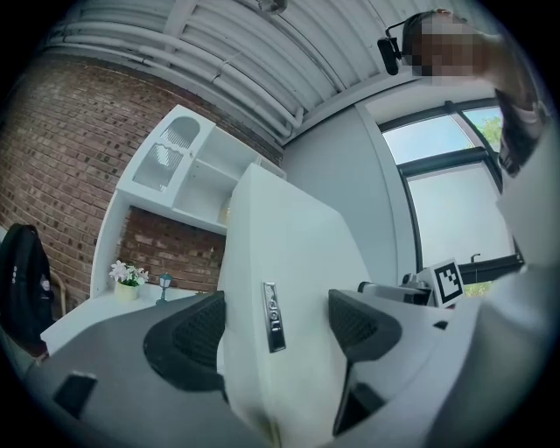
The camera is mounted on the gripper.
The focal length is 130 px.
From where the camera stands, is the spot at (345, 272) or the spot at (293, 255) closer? The spot at (293, 255) is closer to the camera.
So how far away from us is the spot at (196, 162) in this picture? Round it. Approximately 69 centimeters.
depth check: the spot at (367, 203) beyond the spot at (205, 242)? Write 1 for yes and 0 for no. 0
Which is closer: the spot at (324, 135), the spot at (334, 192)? The spot at (334, 192) is closer to the camera.
